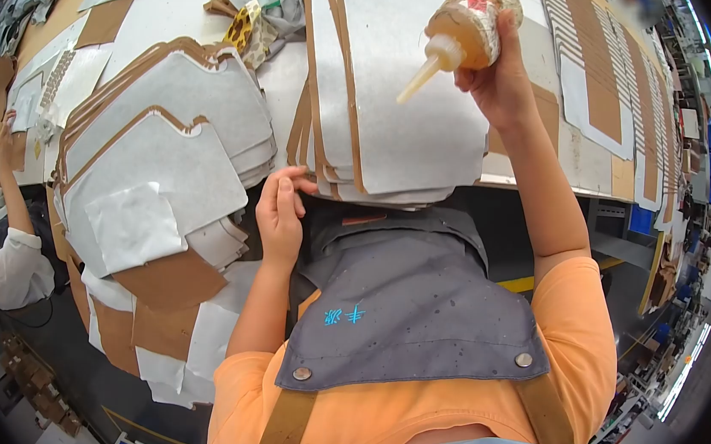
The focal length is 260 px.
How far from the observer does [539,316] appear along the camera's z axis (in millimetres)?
208

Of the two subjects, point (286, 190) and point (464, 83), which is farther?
point (286, 190)

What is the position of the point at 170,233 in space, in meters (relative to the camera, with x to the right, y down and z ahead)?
(-0.238, 0.018, 0.279)

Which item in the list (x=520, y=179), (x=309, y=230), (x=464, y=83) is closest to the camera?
(x=464, y=83)

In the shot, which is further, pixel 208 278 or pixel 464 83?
pixel 208 278

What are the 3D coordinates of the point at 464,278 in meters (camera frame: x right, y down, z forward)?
(0.106, 0.056, 0.237)

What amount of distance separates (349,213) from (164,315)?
39.4 centimetres

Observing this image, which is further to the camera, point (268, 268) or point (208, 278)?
point (208, 278)

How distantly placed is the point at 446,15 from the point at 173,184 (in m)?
0.343

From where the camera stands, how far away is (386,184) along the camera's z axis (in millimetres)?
312

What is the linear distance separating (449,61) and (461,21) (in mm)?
36

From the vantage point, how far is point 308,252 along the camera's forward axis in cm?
41.7

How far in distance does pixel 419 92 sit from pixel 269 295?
1.010ft

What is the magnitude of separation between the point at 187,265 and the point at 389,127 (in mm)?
335

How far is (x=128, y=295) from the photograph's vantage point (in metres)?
0.342

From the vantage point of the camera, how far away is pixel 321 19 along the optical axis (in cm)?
25.5

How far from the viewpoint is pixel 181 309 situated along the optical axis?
0.371m

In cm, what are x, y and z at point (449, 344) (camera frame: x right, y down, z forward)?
(7.0, 9.1, 17.0)

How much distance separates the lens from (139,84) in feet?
0.711

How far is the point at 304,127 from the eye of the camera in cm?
31.3

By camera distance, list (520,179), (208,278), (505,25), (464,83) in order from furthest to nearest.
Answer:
(208,278) > (520,179) > (464,83) > (505,25)

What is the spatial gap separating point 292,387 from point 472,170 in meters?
0.316

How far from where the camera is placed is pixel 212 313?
0.382 meters
